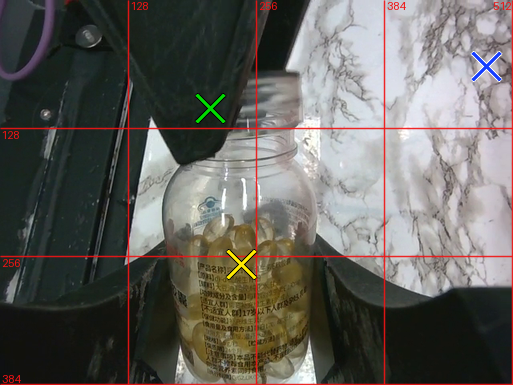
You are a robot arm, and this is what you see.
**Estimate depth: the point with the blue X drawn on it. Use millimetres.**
335 millimeters

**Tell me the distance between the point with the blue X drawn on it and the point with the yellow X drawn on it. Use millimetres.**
384 millimeters

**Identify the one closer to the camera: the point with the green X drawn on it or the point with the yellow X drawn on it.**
the point with the green X drawn on it

